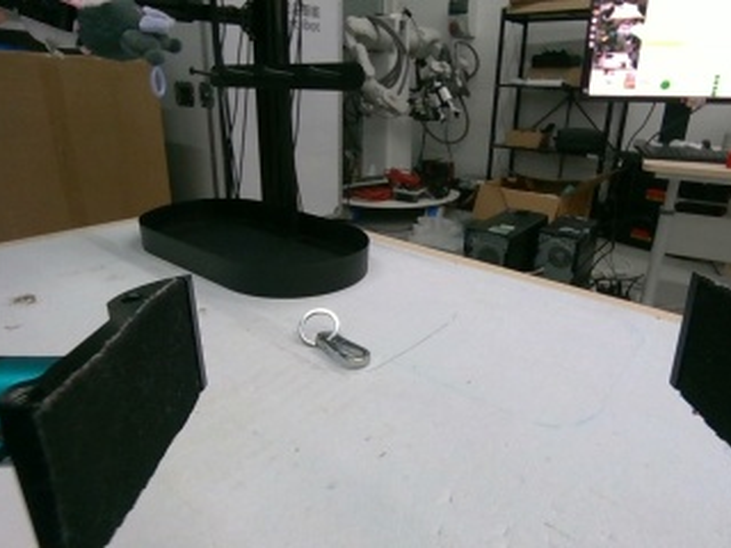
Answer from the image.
Depth to the spot at pixel [590, 138], please.
(A) 2.71 m (B) 1.84 m
Answer:
(A)
Nearer to camera: the spot at pixel [314, 412], or the spot at pixel [405, 35]?
(A) the spot at pixel [405, 35] (B) the spot at pixel [314, 412]
Answer:
(B)
I'm trying to figure out how much farther back the spot at pixel [382, 156] is than the spot at pixel [373, 446]. Any idea?
(A) 2.85 m (B) 5.90 m (C) 1.98 m (D) 4.10 m
Answer:
(A)
What's the depth to the spot at pixel [526, 71]?
(A) 0.71 m (B) 3.08 m (C) 6.42 m (D) 1.48 m
Answer:
(B)
how far away is the spot at pixel [10, 501] from the camera in this shot
(A) 0.23 m (B) 0.13 m
Answer:
(A)
How far apart are the spot at pixel [405, 35] and the spot at pixel [373, 446] in real space, point to point?
(A) 3.00 m (B) 9.46 m (C) 5.33 m
Answer:
(A)
Estimate, in the real 3D scene, the distance from the spot at pixel [314, 412] to the spot at pixel [382, 156].
(A) 4.82 m (B) 7.92 m (C) 2.94 m (D) 12.99 m
Answer:
(C)
